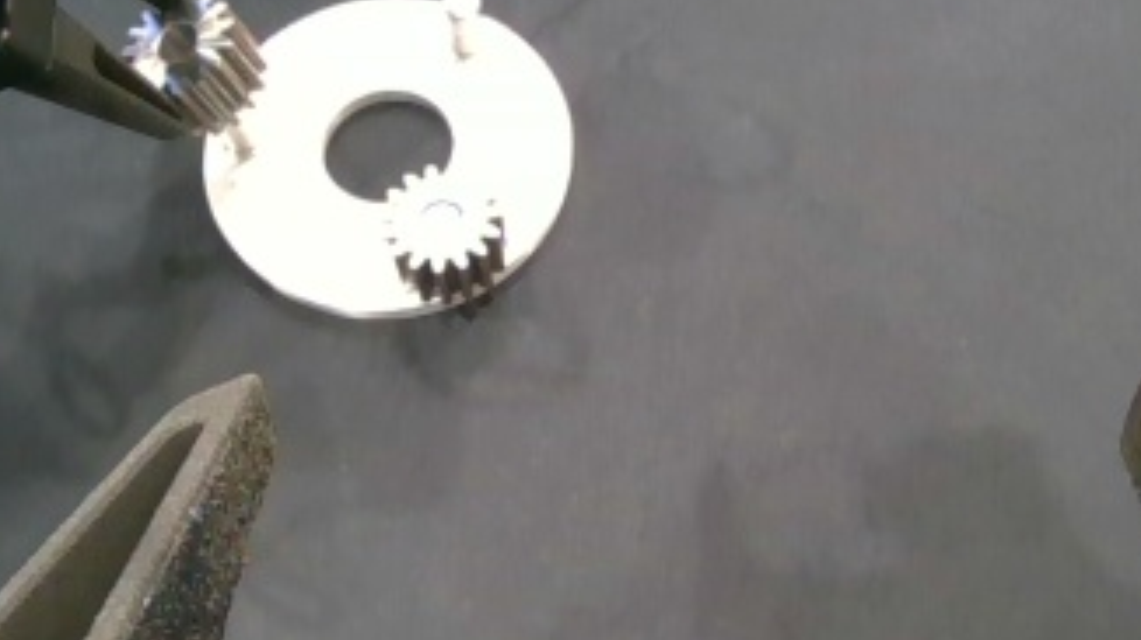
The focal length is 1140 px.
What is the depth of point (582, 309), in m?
0.411
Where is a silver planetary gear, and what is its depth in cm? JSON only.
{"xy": [194, 54], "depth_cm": 37.7}
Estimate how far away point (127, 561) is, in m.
0.098
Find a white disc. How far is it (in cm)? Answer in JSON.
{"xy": [362, 57], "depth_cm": 43.6}
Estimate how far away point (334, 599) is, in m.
0.379
